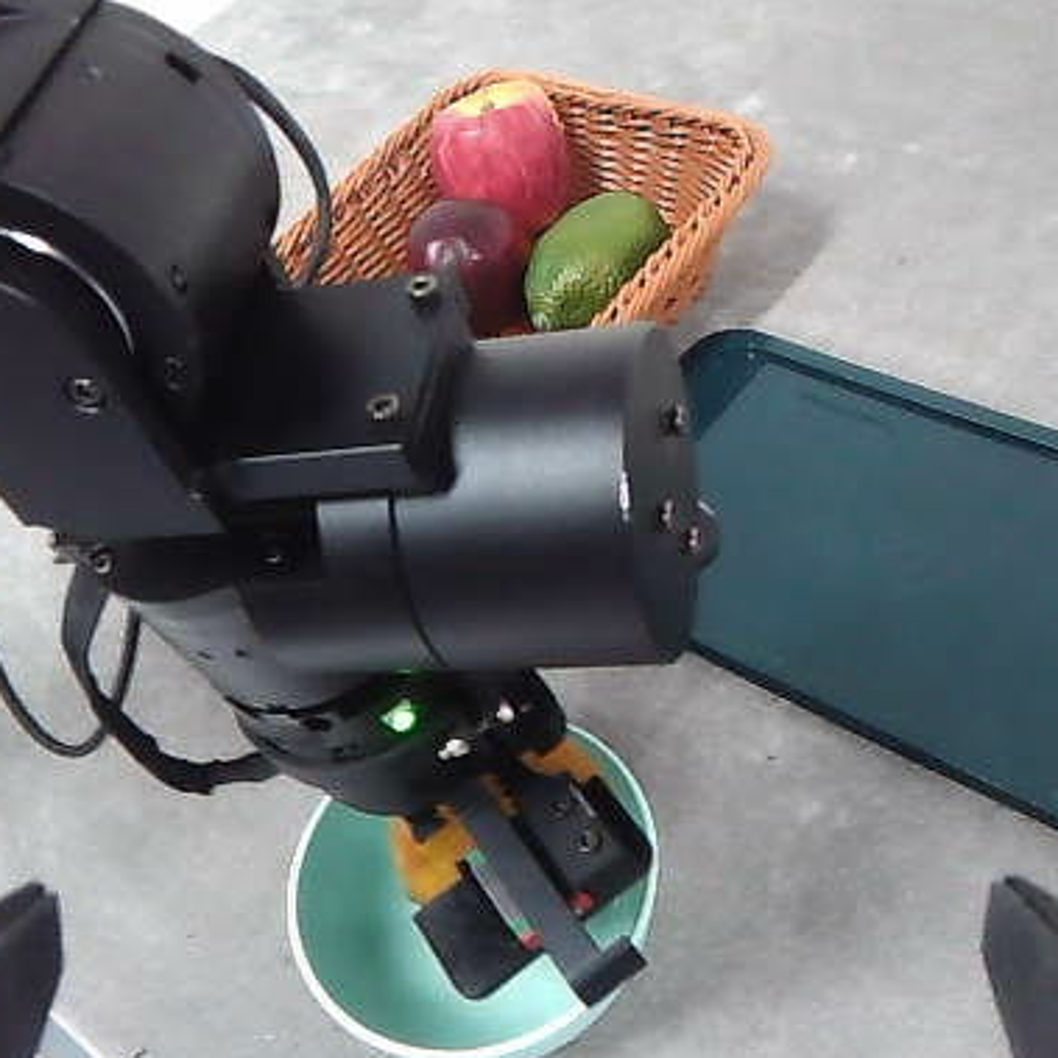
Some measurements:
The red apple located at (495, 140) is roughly 67mm across.
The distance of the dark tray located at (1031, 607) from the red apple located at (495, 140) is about 328mm.
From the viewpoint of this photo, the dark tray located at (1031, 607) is 471mm away.
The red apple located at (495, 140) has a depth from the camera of 600mm.
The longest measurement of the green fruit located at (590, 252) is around 73mm.
